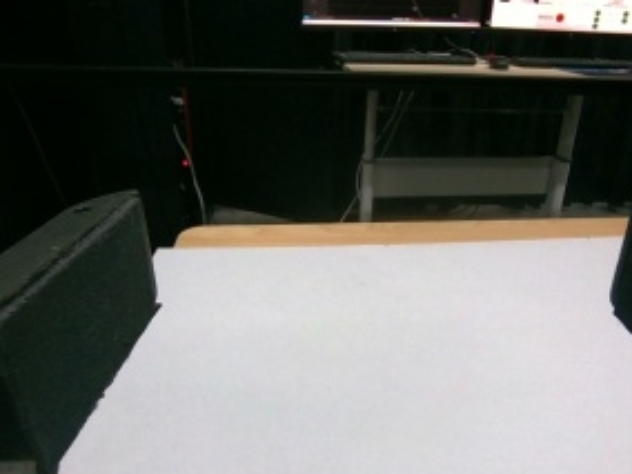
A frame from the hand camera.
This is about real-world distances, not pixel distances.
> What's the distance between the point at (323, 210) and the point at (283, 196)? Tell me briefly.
About 0.19m apart.
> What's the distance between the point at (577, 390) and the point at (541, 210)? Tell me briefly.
About 1.86m apart.
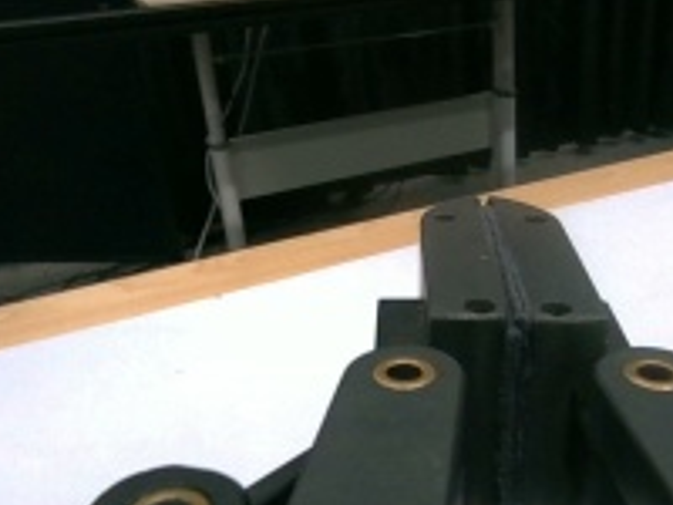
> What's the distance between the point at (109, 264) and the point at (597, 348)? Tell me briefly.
About 2.09m apart.
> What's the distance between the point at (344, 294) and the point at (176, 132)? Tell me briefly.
About 1.62m apart.
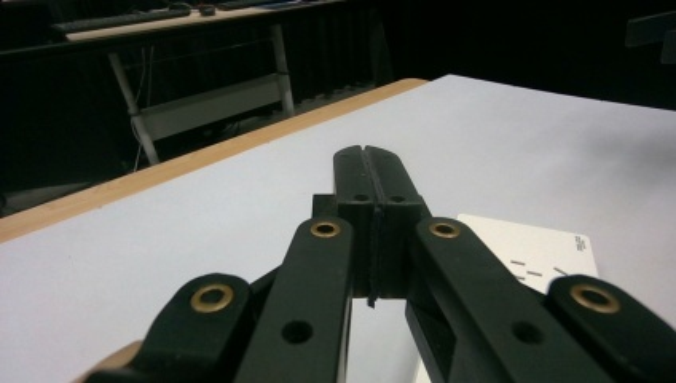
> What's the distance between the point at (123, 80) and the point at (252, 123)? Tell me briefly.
About 0.88m apart.
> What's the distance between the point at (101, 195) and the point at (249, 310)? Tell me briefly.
About 0.44m apart.
